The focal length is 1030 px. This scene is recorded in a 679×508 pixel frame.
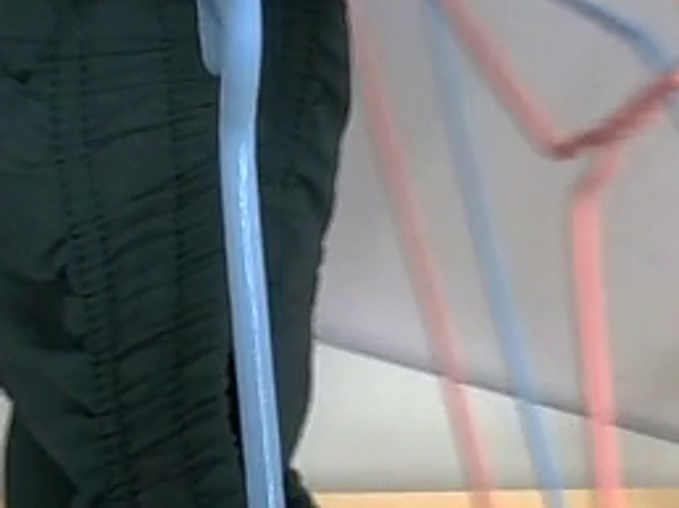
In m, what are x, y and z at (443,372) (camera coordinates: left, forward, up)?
(-0.076, 0.753, -0.087)

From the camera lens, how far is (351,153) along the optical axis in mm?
615

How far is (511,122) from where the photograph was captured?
0.563 meters

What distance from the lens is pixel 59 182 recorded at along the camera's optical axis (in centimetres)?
23.5

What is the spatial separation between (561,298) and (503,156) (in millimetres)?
125

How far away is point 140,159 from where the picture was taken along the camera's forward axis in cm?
23.6

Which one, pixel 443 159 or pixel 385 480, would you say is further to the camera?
pixel 385 480

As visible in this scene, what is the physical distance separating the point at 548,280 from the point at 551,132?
0.393 feet

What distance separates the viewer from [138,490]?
231 mm

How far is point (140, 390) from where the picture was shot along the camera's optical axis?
232 mm

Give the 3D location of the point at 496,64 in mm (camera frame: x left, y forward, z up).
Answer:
(-78, 538, 94)

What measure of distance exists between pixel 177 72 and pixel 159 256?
0.138 ft

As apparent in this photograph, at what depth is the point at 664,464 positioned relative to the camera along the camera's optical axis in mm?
742

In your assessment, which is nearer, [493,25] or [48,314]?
[48,314]

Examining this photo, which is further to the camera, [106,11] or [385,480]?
[385,480]

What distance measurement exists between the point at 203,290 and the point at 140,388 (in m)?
0.027

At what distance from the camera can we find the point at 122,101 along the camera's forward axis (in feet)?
0.778

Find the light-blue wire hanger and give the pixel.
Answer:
[240, 164]
